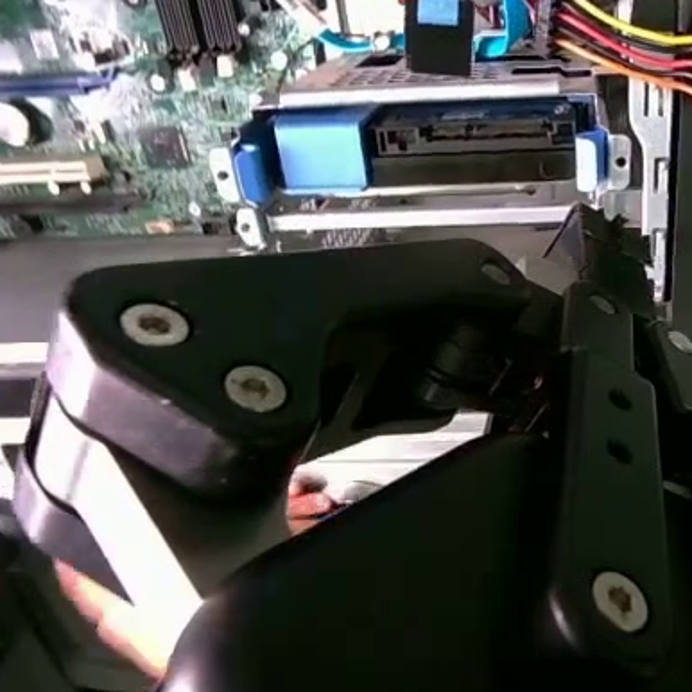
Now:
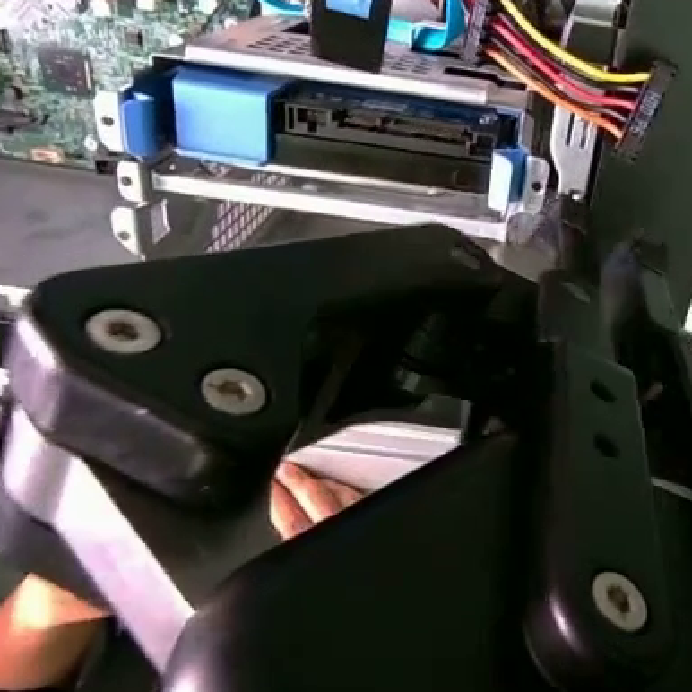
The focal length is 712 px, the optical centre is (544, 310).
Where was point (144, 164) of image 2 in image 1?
[259, 209]
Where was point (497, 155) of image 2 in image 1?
[579, 139]
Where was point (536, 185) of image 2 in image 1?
[620, 161]
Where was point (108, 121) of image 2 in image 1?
[223, 175]
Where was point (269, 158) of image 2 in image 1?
[369, 183]
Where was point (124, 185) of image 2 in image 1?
[244, 232]
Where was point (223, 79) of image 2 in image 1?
[315, 118]
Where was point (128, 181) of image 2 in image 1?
[247, 228]
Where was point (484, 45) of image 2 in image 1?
[553, 36]
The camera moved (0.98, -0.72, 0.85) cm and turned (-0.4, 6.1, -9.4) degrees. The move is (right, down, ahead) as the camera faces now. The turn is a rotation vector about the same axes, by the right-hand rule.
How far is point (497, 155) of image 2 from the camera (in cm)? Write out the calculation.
In image 1: (579, 139)
Lens distortion: small
Without the rotation = (579, 139) rotated by (0.4, -6.1, 9.4) degrees = (531, 136)
Disparity in x = 531 - 497 = 34 px
Pixels from centre = 531 - 544 = -13 px
Depth = (focal length * move right - pixels from centre * move ahead) / disparity = (712 * 0.98 - (-13) * 0.85) / 34 = (697.76 - (-11.05)) / 34 = 708.81 / 34 = 20.8 cm
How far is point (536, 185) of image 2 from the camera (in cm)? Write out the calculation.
In image 1: (620, 161)
Lens distortion: small
Without the rotation = (620, 161) rotated by (0.4, -6.1, 9.4) degrees = (568, 165)
Disparity in x = 568 - 536 = 32 px
Pixels from centre = 568 - 544 = 24 px
Depth = (focal length * move right - pixels from centre * move ahead) / disparity = (712 * 0.98 - 24 * 0.85) / 32 = (697.76 - 20.4) / 32 = 677.36 / 32 = 21.2 cm
